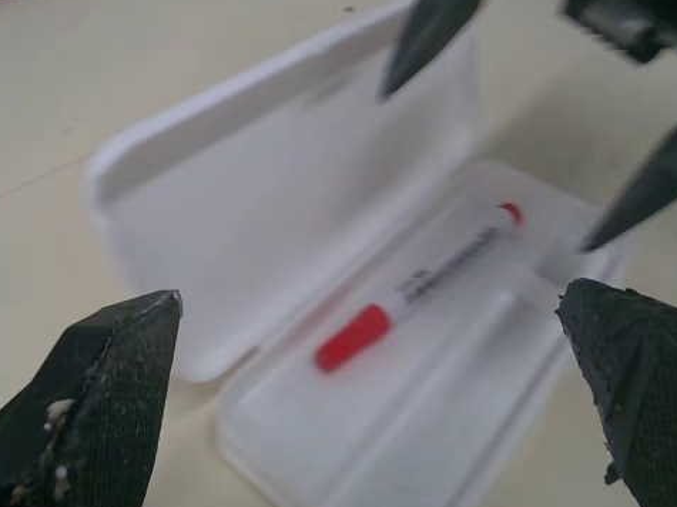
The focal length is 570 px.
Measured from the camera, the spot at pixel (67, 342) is 73 mm away.
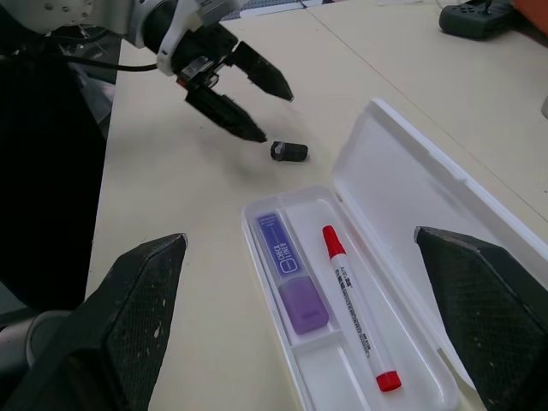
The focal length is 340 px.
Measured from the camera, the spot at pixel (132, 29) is 290 mm away.
